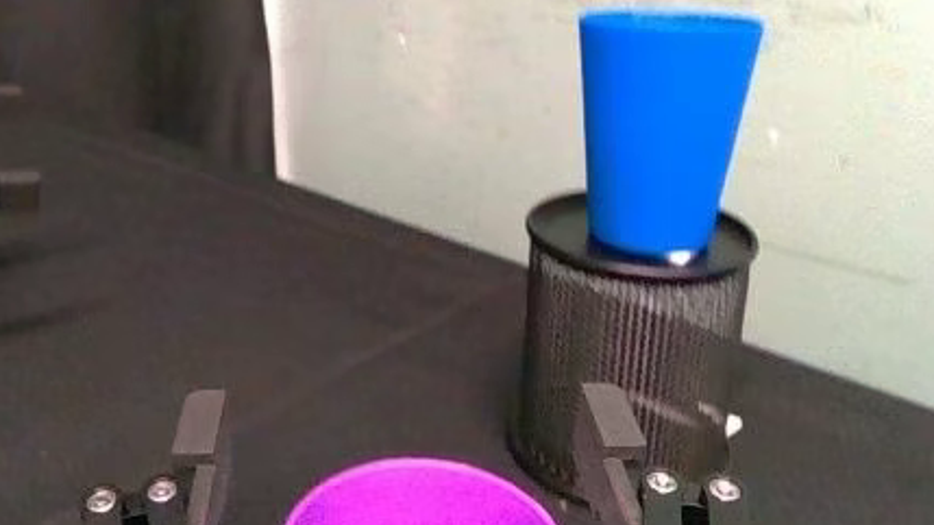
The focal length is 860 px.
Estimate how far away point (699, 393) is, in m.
0.31
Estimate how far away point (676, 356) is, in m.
0.30
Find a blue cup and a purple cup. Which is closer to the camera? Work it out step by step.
Blue cup: at (669, 77), depth ≈ 28.4 cm
Purple cup: at (408, 523), depth ≈ 21.3 cm
Comparison: 21.3 < 28.4
Answer: purple cup
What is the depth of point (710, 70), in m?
0.28
